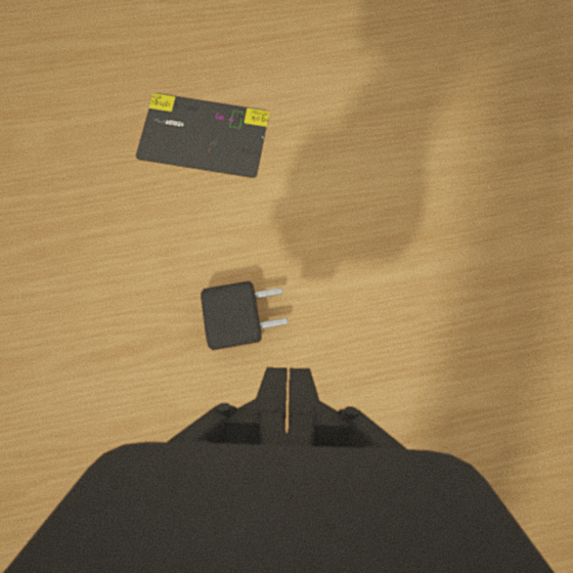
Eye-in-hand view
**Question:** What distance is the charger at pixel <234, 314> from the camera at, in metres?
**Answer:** 0.18

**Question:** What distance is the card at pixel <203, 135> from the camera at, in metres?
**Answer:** 0.22

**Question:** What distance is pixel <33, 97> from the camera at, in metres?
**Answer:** 0.23

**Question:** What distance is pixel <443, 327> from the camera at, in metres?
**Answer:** 0.20

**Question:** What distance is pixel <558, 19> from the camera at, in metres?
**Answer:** 0.25

